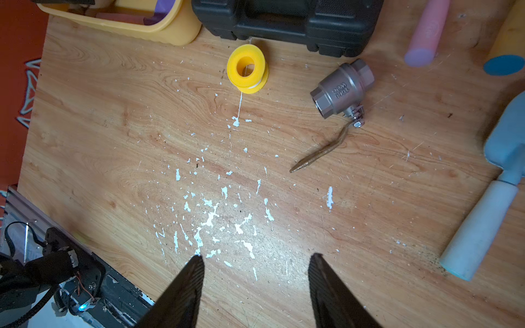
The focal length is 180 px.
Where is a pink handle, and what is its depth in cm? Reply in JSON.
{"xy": [420, 55], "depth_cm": 19.3}
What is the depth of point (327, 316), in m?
0.07
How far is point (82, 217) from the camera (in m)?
0.41
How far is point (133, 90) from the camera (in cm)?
36.6
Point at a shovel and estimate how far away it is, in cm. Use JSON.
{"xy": [467, 248], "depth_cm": 19.1}
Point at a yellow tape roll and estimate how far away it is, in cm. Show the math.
Pixel: (247, 56)
Edge pixels: (228, 77), (265, 62)
Span in pixels = √((265 − 228)² + (77 − 62)²) = 40 px
Physical span ≈ 5.7 cm
Depth = focal length × physical span / span in pixels = 180 × 5.7 / 40 = 25.6 cm
